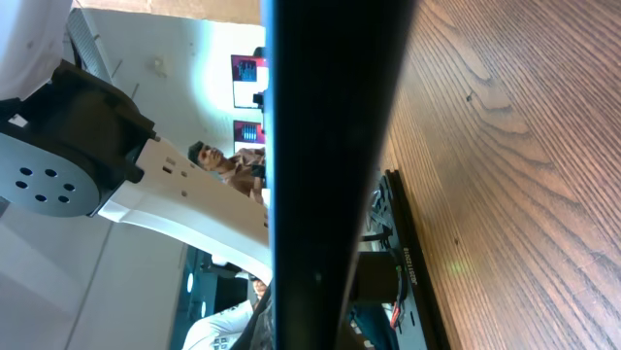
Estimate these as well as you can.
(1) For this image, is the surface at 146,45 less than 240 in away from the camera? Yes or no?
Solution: Yes.
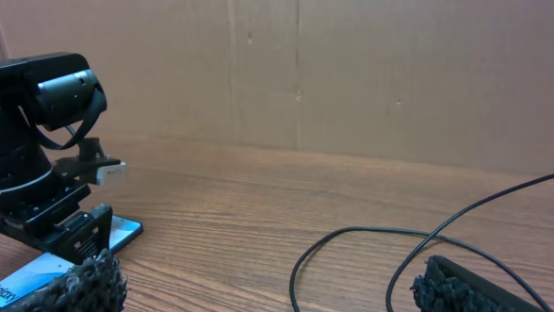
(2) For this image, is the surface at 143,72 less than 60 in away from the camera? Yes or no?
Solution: Yes.
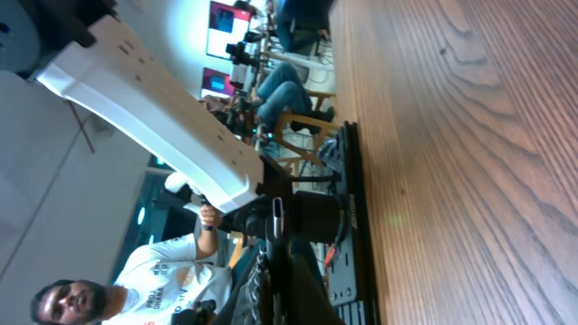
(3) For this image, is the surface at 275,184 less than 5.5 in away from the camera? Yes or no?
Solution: No.
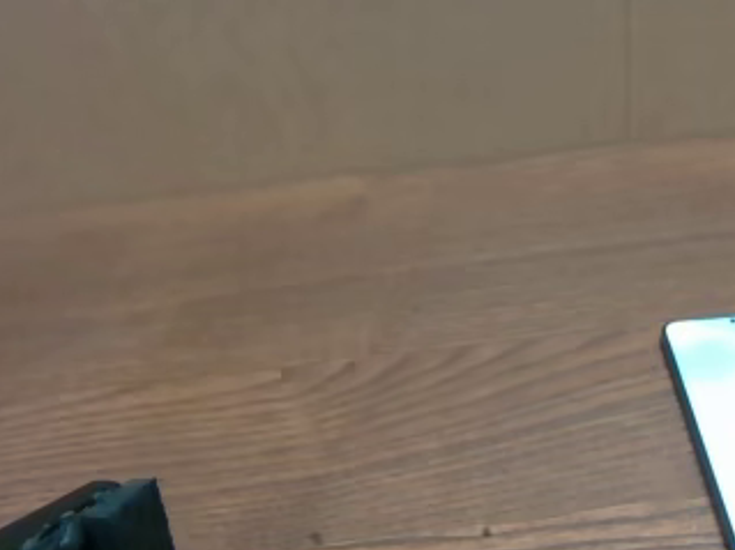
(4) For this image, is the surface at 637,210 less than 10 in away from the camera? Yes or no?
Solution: No.
